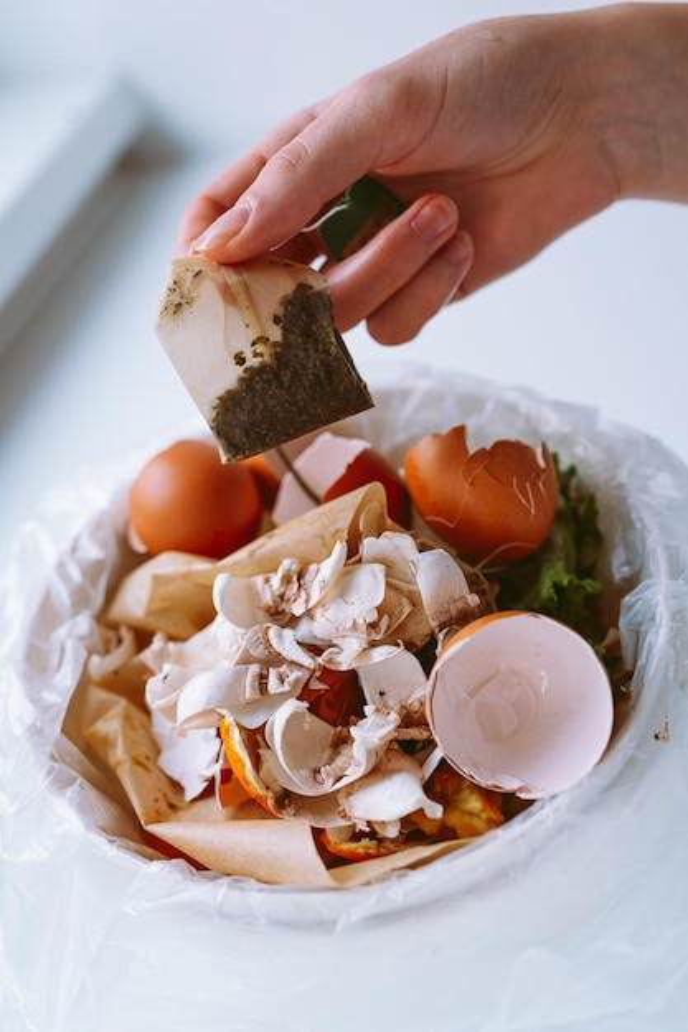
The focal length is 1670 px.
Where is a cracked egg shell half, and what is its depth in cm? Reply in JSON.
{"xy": [520, 704], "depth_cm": 40.3}
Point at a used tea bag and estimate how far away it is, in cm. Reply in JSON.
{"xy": [258, 351], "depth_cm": 41.2}
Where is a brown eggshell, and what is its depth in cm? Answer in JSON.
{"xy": [484, 495], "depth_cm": 45.2}
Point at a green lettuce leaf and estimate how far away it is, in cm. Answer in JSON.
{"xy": [561, 562], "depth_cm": 45.8}
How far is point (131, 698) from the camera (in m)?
0.478
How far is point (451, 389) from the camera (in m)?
0.516
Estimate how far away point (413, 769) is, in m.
0.403
